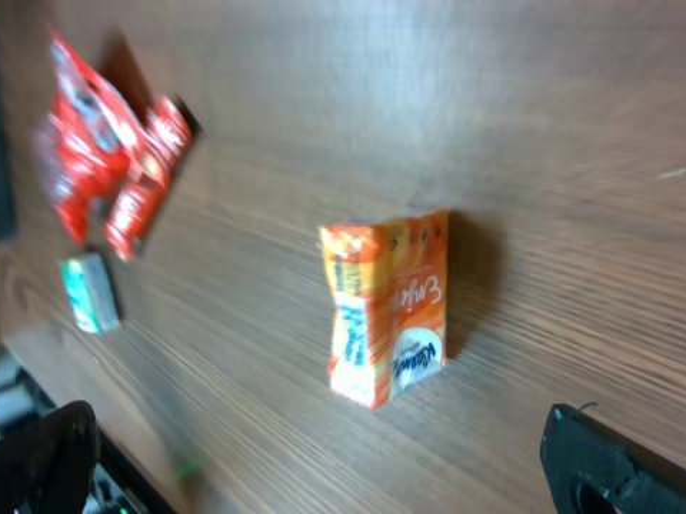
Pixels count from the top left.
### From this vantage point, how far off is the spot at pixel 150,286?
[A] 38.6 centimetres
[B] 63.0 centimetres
[A]

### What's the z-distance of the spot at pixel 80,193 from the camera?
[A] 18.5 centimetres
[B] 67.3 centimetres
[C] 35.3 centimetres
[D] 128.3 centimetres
[C]

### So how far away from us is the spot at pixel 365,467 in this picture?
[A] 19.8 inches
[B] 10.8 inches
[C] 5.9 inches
[B]

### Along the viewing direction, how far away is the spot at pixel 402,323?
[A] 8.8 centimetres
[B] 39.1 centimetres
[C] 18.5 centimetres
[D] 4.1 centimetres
[C]

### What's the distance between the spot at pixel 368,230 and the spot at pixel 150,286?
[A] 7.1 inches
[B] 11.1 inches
[B]

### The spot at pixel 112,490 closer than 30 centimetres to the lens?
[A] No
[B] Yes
[A]

